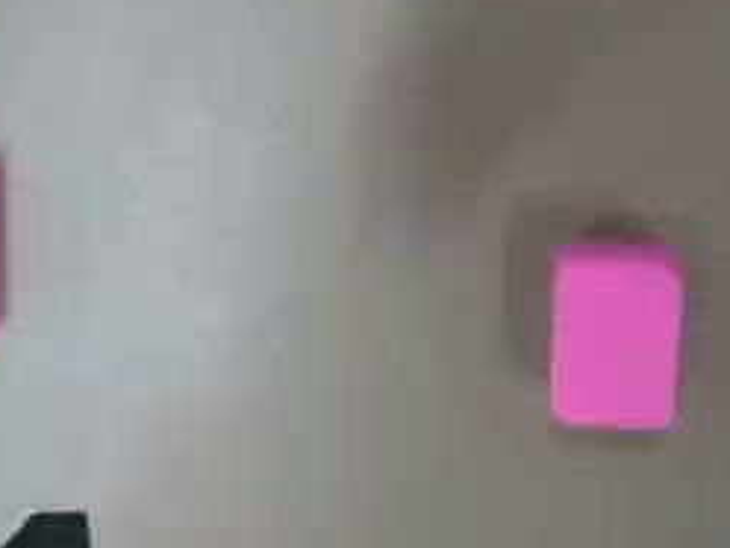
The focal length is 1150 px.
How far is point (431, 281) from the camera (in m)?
0.22
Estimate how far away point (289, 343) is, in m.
0.23
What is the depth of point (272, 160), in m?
0.22
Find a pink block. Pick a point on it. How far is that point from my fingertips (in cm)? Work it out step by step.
Where the fingertips would meet: pixel (421, 537), depth ≈ 15.6 cm
Pink block: pixel (616, 290), depth ≈ 20.6 cm
Ahead = object depth - fingertip depth = 20.6 - 15.6 = 5.0 cm
Right of the fingertips ≈ 3.3 cm
Down from the fingertips ≈ -2.8 cm
Straight-line distance = sqrt(ahead^2 + right^2 + down^2) = sqrt(5.0^2 + 3.3^2 + (-2.8)^2) = 6.6 cm
